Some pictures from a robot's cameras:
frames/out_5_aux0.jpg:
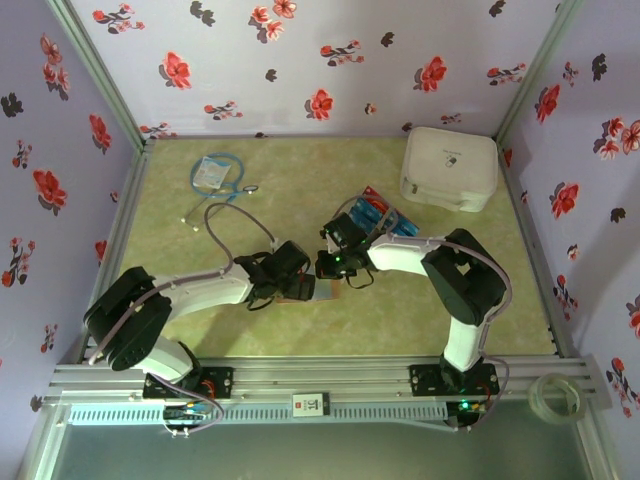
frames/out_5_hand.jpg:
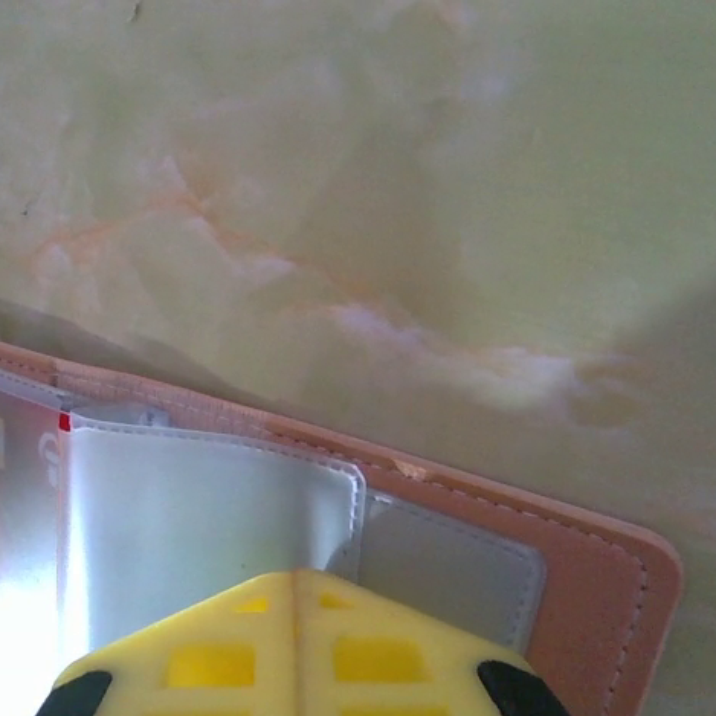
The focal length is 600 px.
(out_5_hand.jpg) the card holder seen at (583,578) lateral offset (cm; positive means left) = -4
